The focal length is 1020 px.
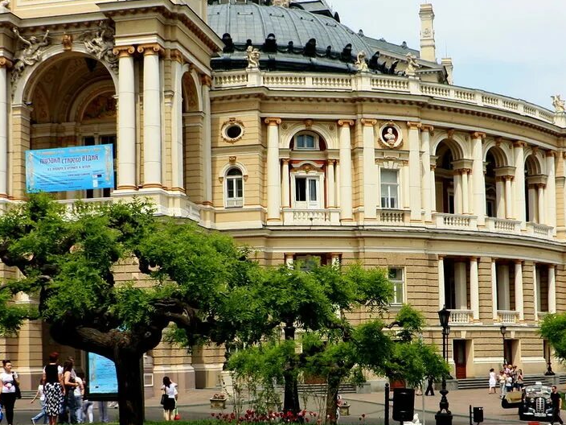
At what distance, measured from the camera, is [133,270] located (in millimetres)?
47521

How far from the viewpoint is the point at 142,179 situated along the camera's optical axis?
47.3 meters

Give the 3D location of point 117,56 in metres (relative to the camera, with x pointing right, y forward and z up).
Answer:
(-7.72, 48.73, 7.24)

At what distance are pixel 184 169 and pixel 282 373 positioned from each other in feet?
105

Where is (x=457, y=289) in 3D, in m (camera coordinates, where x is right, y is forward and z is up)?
(9.92, 57.99, -4.37)

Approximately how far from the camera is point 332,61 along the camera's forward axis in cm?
6752

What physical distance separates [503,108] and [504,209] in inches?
238

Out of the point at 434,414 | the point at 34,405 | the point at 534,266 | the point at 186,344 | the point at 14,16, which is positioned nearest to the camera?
the point at 186,344

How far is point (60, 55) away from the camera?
50276 millimetres

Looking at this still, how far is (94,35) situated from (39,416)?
2600cm

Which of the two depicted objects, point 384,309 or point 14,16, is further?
point 14,16

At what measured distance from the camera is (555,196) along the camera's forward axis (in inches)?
2539

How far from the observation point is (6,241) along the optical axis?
22.3 meters

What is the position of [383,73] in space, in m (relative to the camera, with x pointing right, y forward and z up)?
(6.66, 68.22, 9.09)

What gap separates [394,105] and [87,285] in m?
38.9

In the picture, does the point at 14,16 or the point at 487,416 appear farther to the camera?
the point at 14,16

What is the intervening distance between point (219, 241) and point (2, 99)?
1161 inches

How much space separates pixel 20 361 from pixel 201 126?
15445 millimetres

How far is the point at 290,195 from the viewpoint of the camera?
5746 cm

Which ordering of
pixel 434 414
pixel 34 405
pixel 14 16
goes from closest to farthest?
pixel 434 414, pixel 34 405, pixel 14 16

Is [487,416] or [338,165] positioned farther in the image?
[338,165]

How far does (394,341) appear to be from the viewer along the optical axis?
24342 millimetres

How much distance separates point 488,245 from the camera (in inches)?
2293
